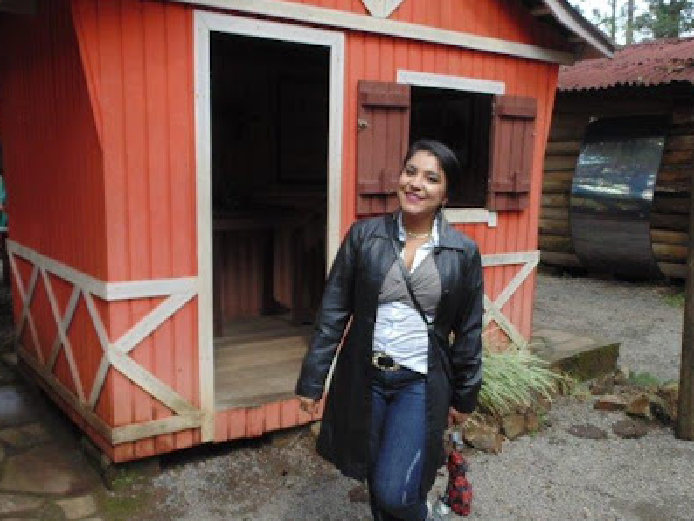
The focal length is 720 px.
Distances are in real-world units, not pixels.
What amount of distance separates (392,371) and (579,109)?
33.8 ft

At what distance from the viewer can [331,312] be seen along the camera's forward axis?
3.23m

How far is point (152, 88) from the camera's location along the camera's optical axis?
168 inches

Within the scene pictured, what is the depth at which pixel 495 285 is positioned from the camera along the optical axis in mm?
6221

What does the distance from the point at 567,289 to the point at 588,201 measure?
1478mm

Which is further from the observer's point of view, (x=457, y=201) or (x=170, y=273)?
(x=457, y=201)

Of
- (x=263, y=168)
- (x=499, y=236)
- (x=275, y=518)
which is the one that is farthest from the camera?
(x=263, y=168)

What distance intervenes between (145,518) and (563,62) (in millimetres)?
4887

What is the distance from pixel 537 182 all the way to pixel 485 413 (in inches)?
83.7

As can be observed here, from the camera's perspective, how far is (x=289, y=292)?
731 cm

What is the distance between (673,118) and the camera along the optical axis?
10.7m

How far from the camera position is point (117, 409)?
4.33 metres

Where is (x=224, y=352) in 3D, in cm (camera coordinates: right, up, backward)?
(-103, -78, -614)

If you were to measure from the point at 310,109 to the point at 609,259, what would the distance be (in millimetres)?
6041

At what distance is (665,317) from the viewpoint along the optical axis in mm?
9393

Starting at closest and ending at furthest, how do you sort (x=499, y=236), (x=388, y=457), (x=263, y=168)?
(x=388, y=457) < (x=499, y=236) < (x=263, y=168)

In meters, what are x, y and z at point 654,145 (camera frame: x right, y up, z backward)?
(4.69, 1.74, -10.84)

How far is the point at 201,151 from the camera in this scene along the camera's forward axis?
446cm

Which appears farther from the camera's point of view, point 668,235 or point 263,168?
point 668,235

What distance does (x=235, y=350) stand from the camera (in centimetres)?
619

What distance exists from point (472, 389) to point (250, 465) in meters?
2.12

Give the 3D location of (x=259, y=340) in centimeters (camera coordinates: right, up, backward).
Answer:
(-79, -73, -656)

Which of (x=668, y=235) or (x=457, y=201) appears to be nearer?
(x=457, y=201)
